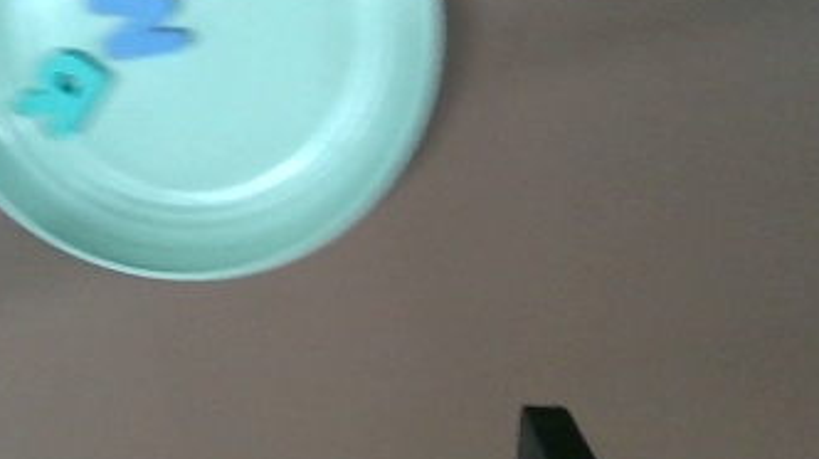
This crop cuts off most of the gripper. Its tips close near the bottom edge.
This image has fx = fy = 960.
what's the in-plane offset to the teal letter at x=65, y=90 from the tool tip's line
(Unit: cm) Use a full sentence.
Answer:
For a straight-on approach to the teal letter at x=65, y=90, shift the end effector 8.4 centimeters left and 4.3 centimeters up.
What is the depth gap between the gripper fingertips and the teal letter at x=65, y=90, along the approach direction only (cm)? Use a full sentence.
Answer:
The fingertips would come level with the teal letter at x=65, y=90 after a forward move of 22.7 centimeters.
